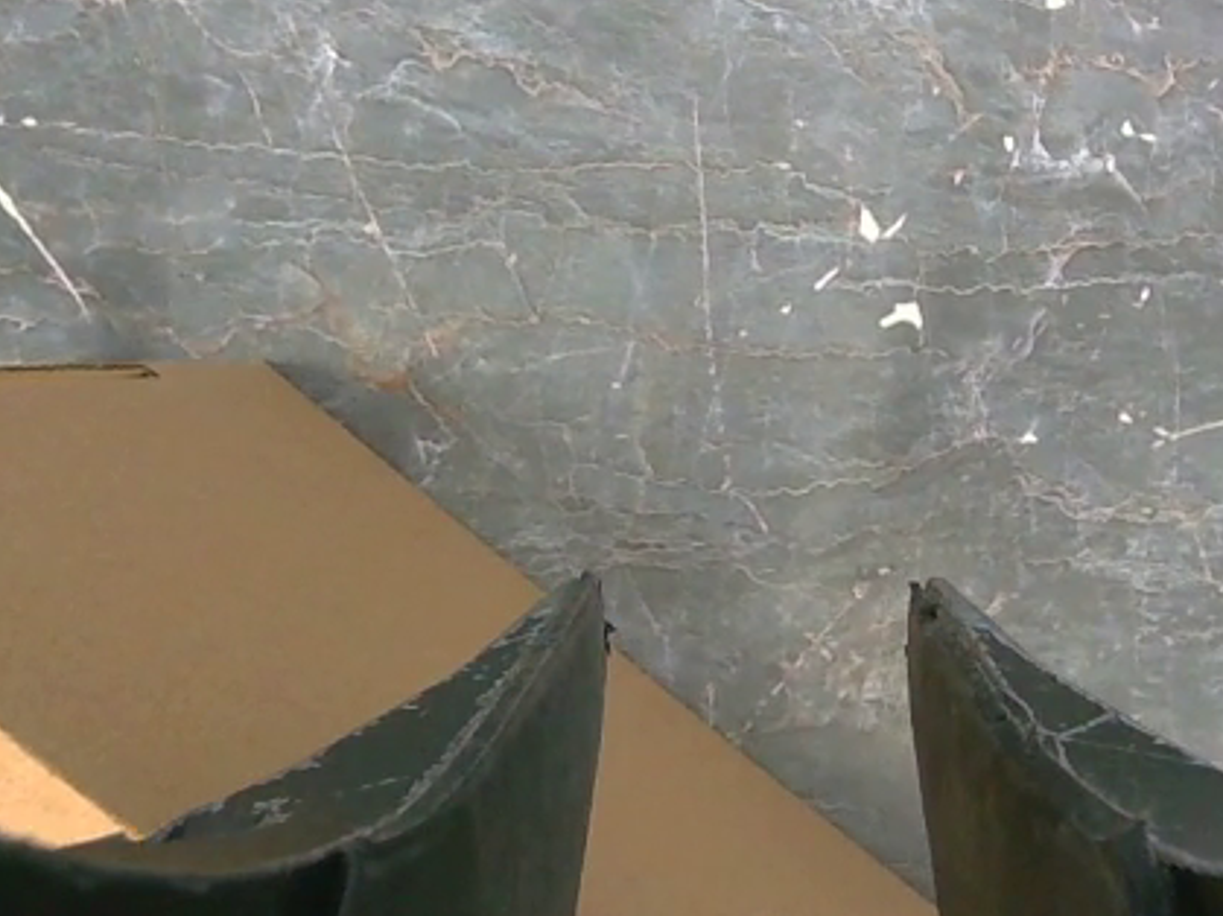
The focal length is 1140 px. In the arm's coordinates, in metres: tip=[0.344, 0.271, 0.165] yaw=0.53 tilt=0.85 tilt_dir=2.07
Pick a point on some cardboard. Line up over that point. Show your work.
Cardboard: pixel (129, 590)
Where the gripper would land: (737, 519)
Gap right in the picture: about -0.097 m
Gap up in the picture: about -0.003 m
Picture right, in the arm's axes = (cos(yaw), sin(yaw)) = (cos(0.53), sin(0.53)) = (0.863, 0.506)
Picture up, in the arm's axes = (-sin(yaw), cos(yaw)) = (-0.506, 0.863)
Move = gap right * picture right + gap up * picture up = -0.097 * (0.863, 0.506) + (-0.003) * (-0.506, 0.863) = (-0.082, -0.052) m
Goal = tip + move = (0.344, 0.271) + (-0.082, -0.052) = (0.262, 0.219) m
Distance to move = sqrt((-0.082)^2 + (-0.052)^2) = 0.097 m
Lined up before moving (within 0.02 m)? 0.097 >= 0.02, so no
